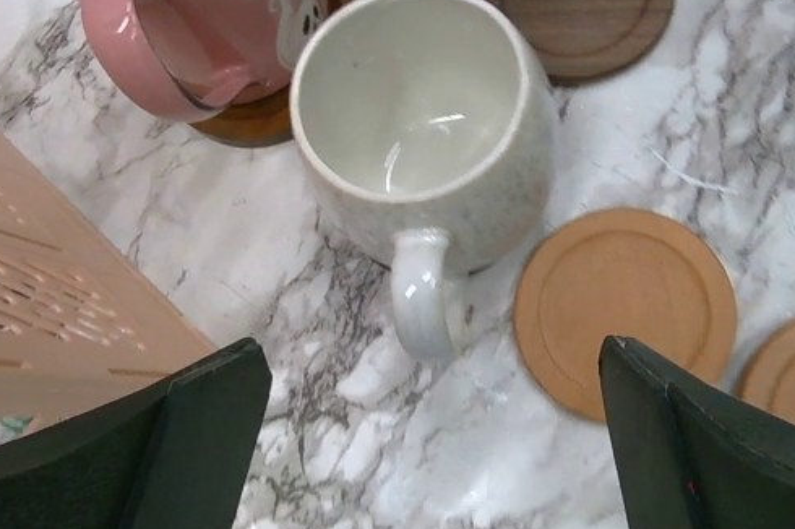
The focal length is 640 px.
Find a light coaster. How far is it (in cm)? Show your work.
Position in the image: (623, 304)
Opposite edges: (517, 344), (725, 272)
Apparent span = √((725 − 517)² + (344 − 272)²) = 220 px
True span ≈ 9.0 cm
Distance from the camera = focal length × true span / apparent span = 640 × 9.0 / 220 = 26.2 cm
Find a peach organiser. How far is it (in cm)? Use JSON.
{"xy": [36, 297], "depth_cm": 20.7}
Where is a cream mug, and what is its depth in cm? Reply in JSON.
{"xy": [417, 119], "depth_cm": 27.6}
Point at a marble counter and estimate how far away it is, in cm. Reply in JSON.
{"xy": [782, 119], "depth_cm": 27.4}
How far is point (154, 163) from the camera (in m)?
0.319
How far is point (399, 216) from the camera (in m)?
0.200
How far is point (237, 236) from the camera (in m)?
0.304
